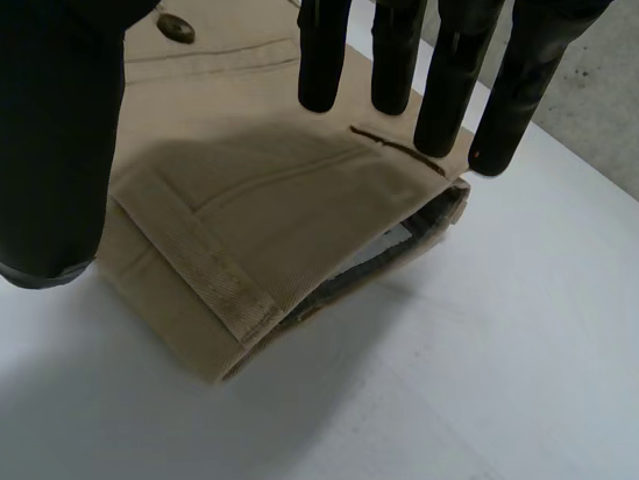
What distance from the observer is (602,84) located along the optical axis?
55.6cm

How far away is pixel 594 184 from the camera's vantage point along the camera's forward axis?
1.721ft

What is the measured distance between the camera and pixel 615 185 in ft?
1.86

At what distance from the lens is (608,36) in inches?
21.17

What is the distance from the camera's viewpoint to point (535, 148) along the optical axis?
506 millimetres

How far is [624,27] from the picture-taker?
1.730ft
